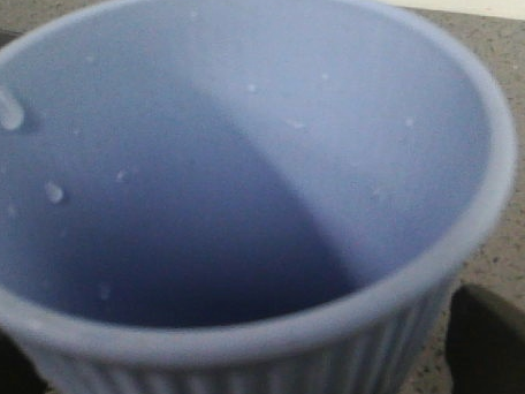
**Say how far the tool tip is from the light-blue ribbed cup. Report lengths in cm.**
3.1cm

